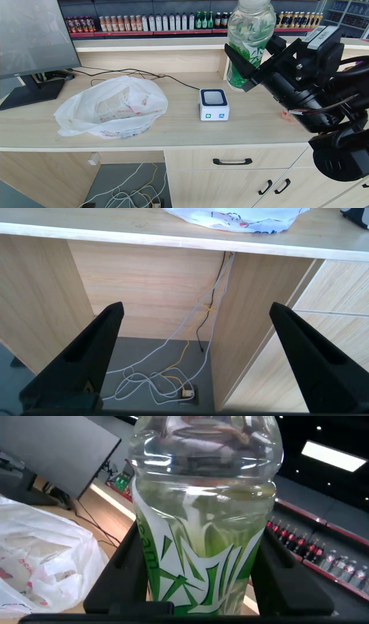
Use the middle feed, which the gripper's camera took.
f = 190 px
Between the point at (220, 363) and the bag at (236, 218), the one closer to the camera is the bag at (236, 218).
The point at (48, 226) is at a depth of 11.7 inches.
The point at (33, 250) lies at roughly 26.7 inches from the camera.
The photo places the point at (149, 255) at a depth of 35.4 inches.
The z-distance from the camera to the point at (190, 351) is 50.0 inches.
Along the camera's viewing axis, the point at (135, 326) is 49.4 inches out.
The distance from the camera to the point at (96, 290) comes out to 41.4 inches.
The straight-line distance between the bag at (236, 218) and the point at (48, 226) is 11.7 inches.
